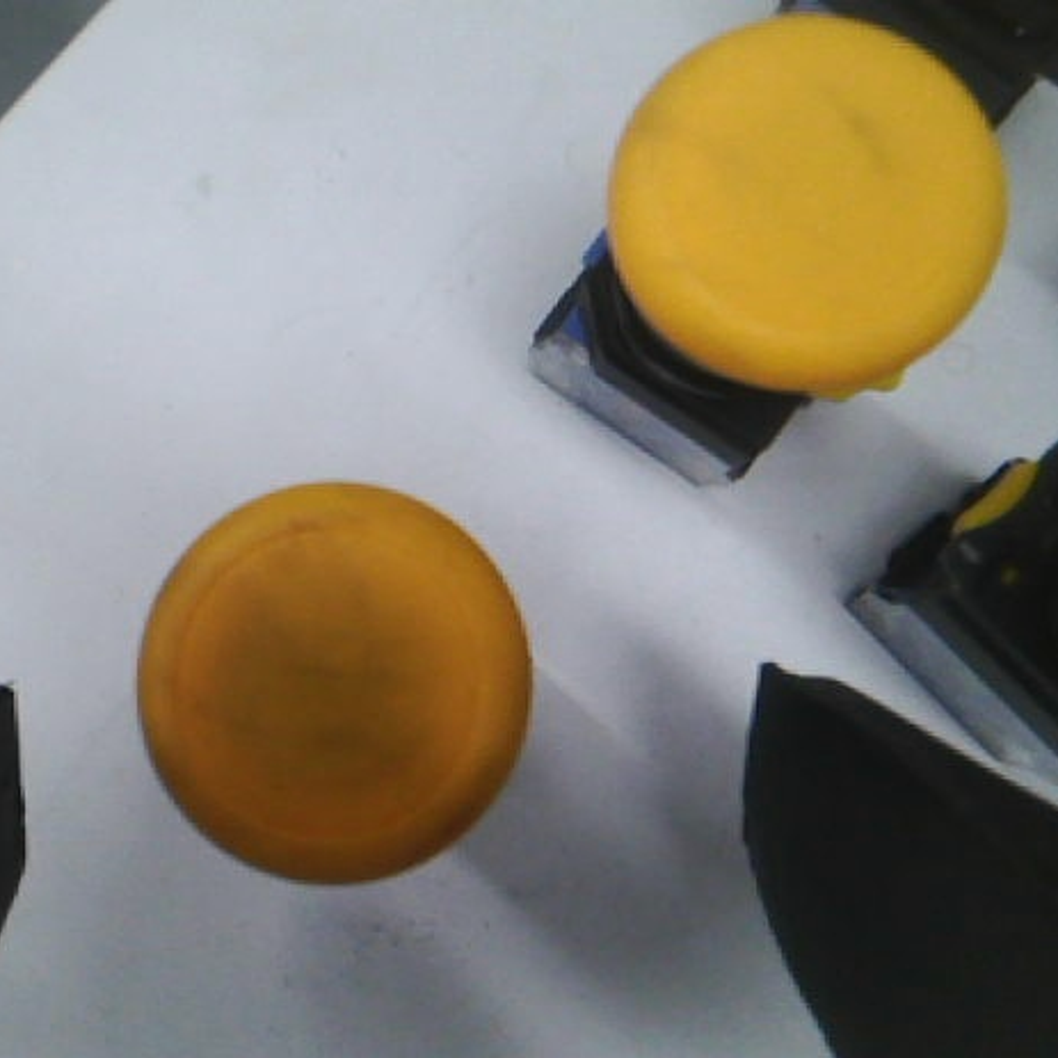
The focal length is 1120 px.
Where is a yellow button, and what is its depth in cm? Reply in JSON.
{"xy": [337, 677], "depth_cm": 10.5}
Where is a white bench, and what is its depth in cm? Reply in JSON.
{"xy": [222, 252], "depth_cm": 19.0}
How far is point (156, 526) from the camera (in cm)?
18.4
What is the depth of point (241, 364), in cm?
18.7
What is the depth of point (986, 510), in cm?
14.1
